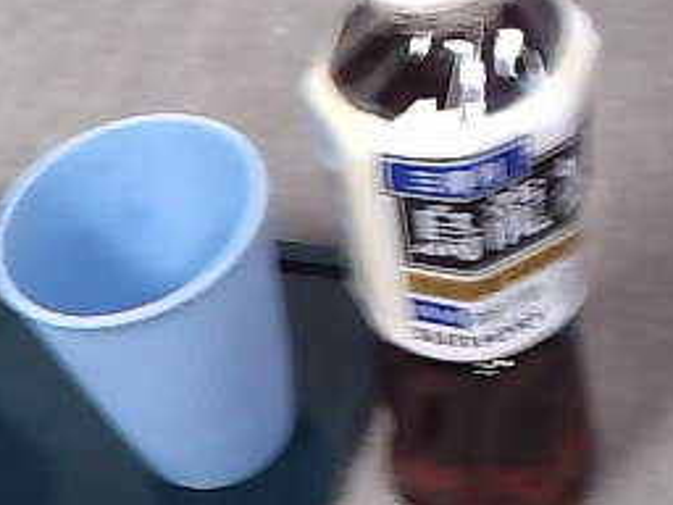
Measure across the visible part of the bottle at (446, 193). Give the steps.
Actual span ~ 5.2 cm
Edges: (342, 193), (581, 195)
Span in the image = sqrt((581 - 342)**2 + (195 - 193)**2) = 239 px
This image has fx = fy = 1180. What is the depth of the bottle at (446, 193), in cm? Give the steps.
Depth = focal length * actual span / span in the image = 1180 * 5.2 / 239 = 25.7 cm
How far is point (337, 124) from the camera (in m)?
0.247
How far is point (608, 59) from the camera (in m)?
0.464
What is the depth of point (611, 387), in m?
0.381
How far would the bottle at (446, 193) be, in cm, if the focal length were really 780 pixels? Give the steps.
Depth = focal length * actual span / span in the image = 780 * 5.2 / 239 = 17.0 cm
